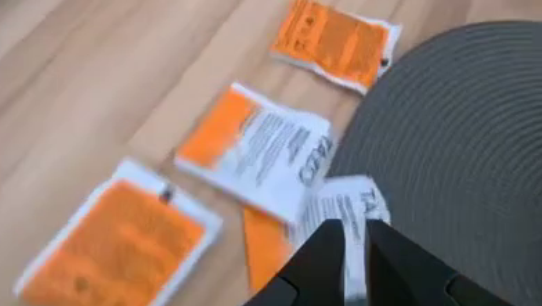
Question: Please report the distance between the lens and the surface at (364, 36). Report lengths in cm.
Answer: I'd estimate 30.3 cm.

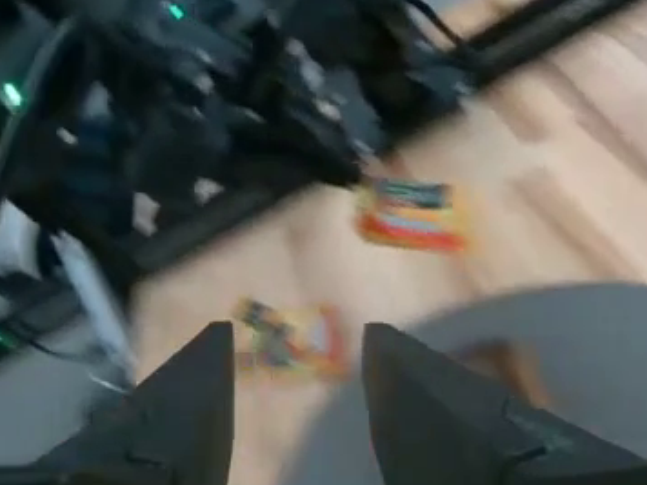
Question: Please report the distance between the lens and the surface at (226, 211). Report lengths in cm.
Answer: I'd estimate 65.9 cm.

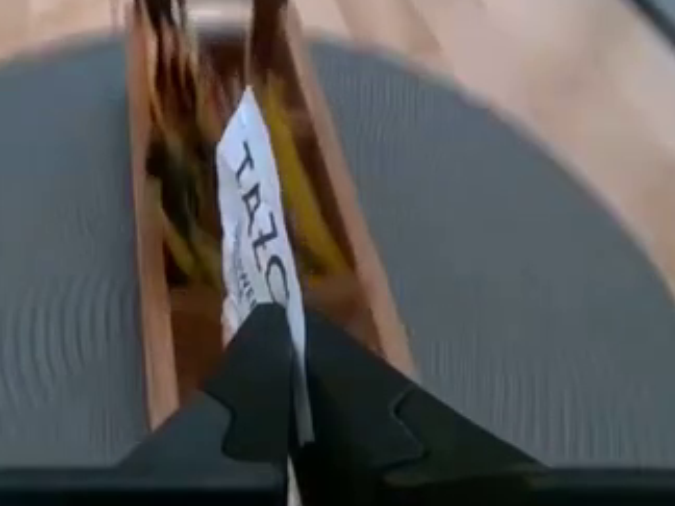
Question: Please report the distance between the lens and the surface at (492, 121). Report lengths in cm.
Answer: I'd estimate 36.5 cm.

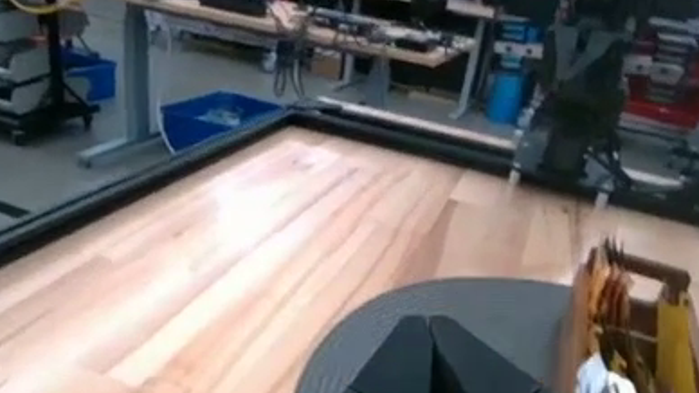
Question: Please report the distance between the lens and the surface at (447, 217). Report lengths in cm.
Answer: I'd estimate 60.0 cm.

